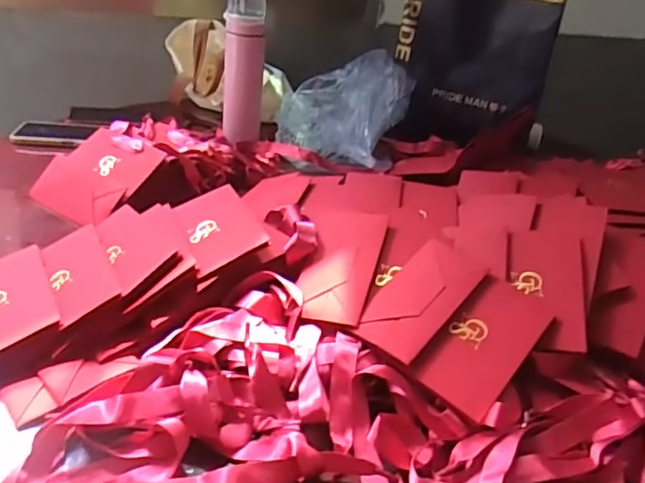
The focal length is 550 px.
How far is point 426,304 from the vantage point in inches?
20.19

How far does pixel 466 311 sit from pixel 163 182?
1.458ft

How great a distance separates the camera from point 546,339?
1.666 ft

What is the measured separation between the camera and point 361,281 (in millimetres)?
536

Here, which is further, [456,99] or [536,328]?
[456,99]

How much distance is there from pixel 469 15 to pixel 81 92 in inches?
35.29

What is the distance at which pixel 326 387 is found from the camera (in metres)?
0.470

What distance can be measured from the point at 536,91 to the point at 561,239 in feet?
1.855

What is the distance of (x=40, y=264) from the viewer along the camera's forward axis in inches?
21.75

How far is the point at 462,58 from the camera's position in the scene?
1.072 metres

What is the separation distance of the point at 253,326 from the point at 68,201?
370mm

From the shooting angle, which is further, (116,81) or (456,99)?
(116,81)

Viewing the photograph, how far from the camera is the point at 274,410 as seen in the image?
0.463 metres

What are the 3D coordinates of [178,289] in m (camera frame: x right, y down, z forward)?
(-0.132, 0.044, 0.505)

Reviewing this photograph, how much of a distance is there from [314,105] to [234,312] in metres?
0.648

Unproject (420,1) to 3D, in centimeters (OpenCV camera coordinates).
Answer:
(18.9, -46.3, 106.9)

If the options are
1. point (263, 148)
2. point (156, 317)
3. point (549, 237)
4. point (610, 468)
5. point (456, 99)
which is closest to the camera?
point (610, 468)

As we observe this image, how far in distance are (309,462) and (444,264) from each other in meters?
0.236

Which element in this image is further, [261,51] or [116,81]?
[116,81]

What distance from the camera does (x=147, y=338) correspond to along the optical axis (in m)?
0.494

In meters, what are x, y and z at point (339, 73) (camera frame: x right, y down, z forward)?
(0.031, -0.305, 1.006)

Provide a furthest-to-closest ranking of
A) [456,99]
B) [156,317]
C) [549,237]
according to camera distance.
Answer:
[456,99], [549,237], [156,317]

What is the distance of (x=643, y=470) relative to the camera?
43.7 cm
